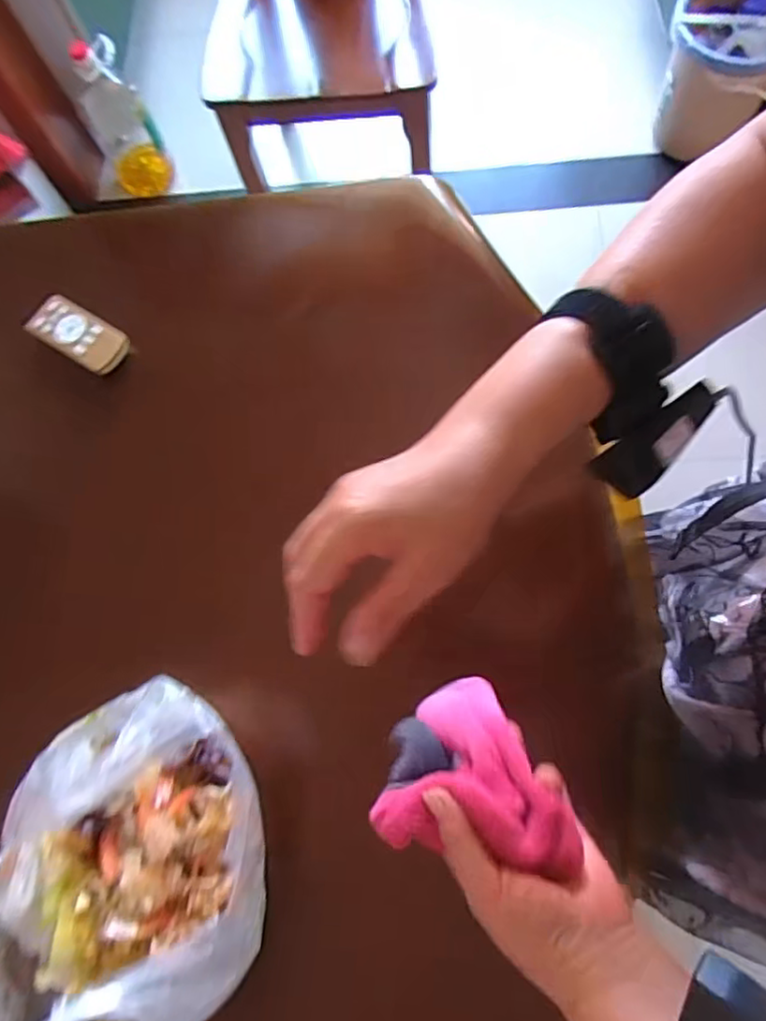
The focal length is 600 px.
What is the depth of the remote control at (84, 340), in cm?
62.0
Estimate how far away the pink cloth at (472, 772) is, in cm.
36.8
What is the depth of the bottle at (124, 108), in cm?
144.4
